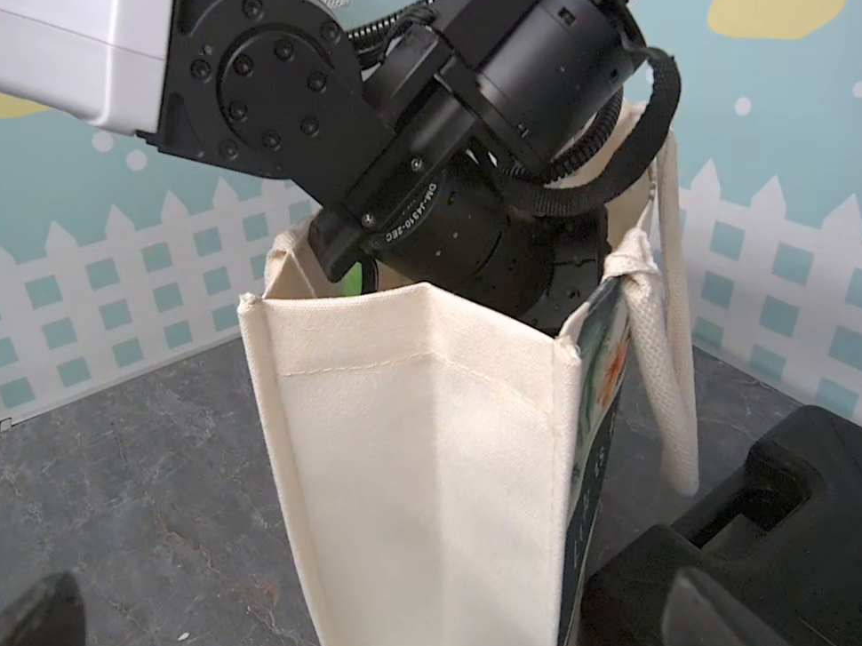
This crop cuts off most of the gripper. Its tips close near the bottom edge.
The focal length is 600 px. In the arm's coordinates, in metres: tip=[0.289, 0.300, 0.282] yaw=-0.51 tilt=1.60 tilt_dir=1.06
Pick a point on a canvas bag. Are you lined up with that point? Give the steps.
Canvas bag: pixel (434, 417)
Spot straight below the gripper: below the image
Offset right in the image ≈ 0.015 m
Offset up in the image ≈ 0.125 m
Image right, in the arm's axes = (cos(yaw), sin(yaw)) = (cos(-0.51), sin(-0.51)) = (0.873, -0.488)
Image up, in the arm's axes = (-sin(yaw), cos(yaw)) = (0.488, 0.873)
Move = offset right * image right + offset up * image up = 0.015 * (0.873, -0.488) + 0.125 * (0.488, 0.873) = (0.074, 0.102) m
Target = tip + move = (0.289, 0.300) + (0.074, 0.102) = (0.363, 0.402) m
Length of the move = sqrt(0.074^2 + 0.102^2) = 0.126 m
Lined up (within 0.02 m)? 0.126 >= 0.02, so no
